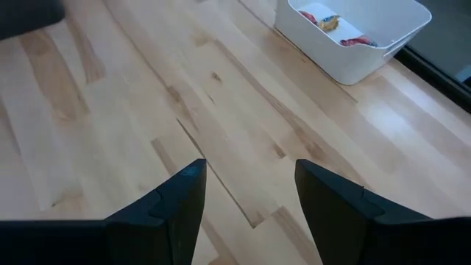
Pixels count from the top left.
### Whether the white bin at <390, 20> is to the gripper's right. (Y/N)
Y.

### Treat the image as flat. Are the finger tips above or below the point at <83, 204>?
The finger tips appear above the point at <83, 204> in the image.

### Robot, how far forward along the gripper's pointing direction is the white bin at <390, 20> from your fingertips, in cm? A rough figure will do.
That'd be 31 cm.

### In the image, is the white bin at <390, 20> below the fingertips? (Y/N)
N.

